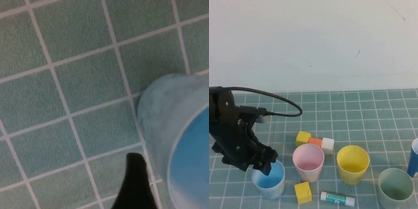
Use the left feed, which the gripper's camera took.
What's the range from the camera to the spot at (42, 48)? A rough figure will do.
7 inches
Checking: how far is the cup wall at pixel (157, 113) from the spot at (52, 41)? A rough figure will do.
3 inches
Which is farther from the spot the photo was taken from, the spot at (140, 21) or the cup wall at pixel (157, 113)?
the spot at (140, 21)
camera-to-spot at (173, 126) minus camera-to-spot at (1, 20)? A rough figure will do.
-2 inches
